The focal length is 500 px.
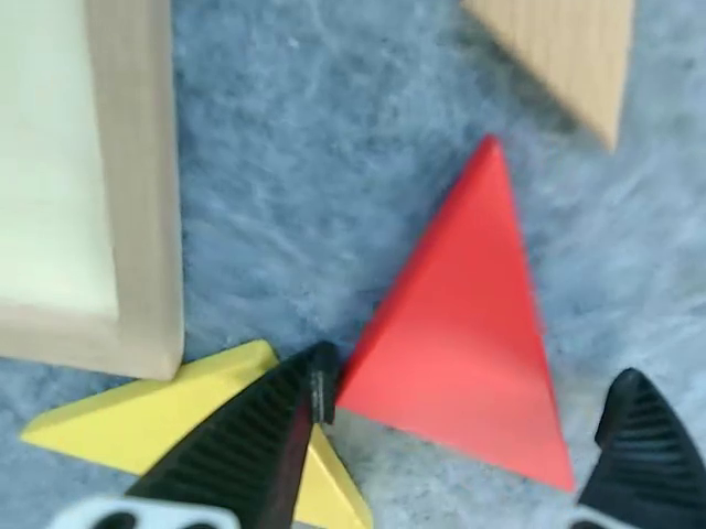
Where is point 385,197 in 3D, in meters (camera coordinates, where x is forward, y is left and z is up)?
(0.099, -0.004, 0.013)

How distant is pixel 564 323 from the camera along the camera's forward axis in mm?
113

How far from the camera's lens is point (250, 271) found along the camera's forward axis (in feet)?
0.357

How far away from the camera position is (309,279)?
10.9 cm

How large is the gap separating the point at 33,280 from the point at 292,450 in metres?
0.069

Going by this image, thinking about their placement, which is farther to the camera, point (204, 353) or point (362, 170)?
point (204, 353)

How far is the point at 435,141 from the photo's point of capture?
93mm

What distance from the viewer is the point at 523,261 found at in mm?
94

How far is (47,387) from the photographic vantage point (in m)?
0.127

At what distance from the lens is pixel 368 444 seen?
0.134m

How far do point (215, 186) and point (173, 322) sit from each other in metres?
0.032

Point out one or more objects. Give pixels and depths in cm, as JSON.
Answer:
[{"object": "red triangle", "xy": [463, 331], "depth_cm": 10.3}, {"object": "yellow triangle", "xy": [166, 424], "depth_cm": 12.0}]

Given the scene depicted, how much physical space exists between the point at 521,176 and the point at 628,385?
1.86 inches

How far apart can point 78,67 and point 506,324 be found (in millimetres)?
93

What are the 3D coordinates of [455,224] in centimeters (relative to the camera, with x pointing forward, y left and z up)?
(9.1, -1.6, 0.7)

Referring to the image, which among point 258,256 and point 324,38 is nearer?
point 324,38

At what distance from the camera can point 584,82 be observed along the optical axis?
8.0 centimetres
